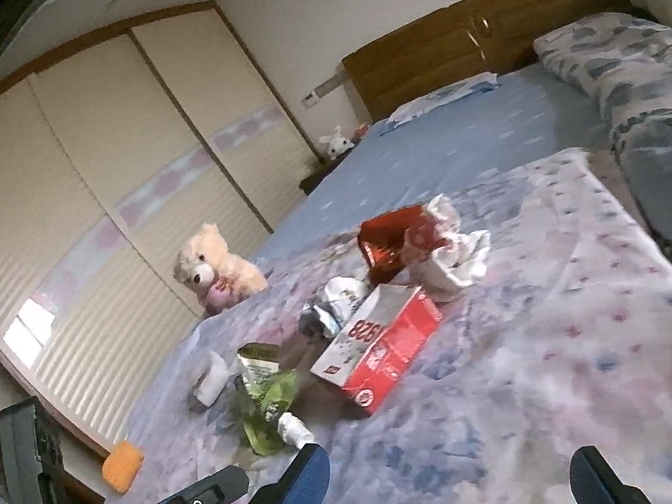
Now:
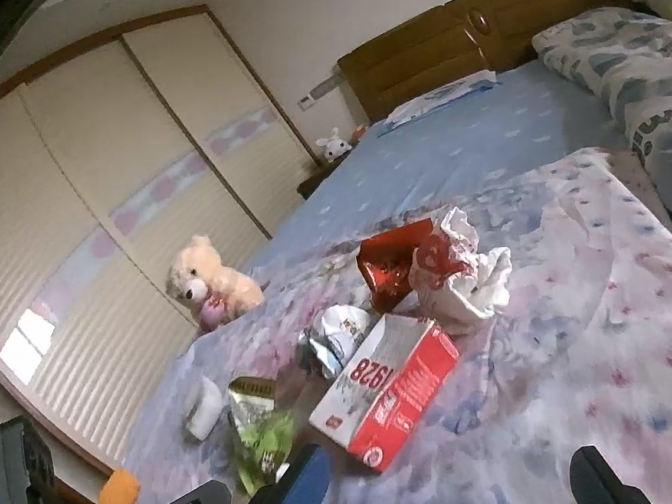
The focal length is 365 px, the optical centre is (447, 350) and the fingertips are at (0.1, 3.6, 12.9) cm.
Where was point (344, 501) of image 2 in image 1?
[338, 441]
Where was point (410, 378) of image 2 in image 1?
[398, 333]
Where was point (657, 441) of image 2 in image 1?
[603, 379]
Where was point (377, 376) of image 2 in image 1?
[371, 332]
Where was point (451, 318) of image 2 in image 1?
[436, 288]
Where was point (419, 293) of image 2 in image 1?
[409, 269]
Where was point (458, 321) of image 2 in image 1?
[442, 291]
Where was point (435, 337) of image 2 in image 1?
[420, 300]
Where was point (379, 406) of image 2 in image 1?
[371, 355]
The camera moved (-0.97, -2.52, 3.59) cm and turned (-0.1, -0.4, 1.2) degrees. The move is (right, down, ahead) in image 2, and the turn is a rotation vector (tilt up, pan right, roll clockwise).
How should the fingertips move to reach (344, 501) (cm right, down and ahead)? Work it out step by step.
Match in image 1: (338, 441)
Lens distortion: too large to triangulate
Estimated depth ≈ 18.5 cm
Right of the camera ≈ -5.7 cm
Down from the camera ≈ 8.4 cm
Offset = (right, down, depth) - fingertips = (-5.7, 8.4, 18.5) - (0.1, 3.6, 12.9) = (-5.8, 4.8, 5.6) cm
Would the fingertips close on that exact spot? no
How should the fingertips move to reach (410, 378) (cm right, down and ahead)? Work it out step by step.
Match in image 1: (398, 333)
Lens distortion: small
With the camera's turn undone = (398, 333) rotated by (0.1, 0.4, -1.2) degrees = (400, 333)
Shift in y = 333 - 378 = -45 px
Pixels from centre = 333 - 350 = -17 px
Depth = (focal length × move down - pixels from centre × move ahead) / shift = (365 × (-2.52) - (-17) × 3.59) / (-45) = (-919.8 - (-61.03)) / (-45) = -858.77 / (-45) = 19.1 cm
Right of the camera = (x - centre x) × depth / focal length = (410 - 447) × 19.1 / 365 = -1.9 cm
Down from the camera = (y - centre y) × depth / focal length = (378 - 350) × 19.1 / 365 = 1.5 cm
Offset = (right, down, depth) - fingertips = (-1.9, 1.5, 19.1) - (0.1, 3.6, 12.9) = (-2.0, -2.1, 6.2) cm
Would the fingertips close on that exact spot? no
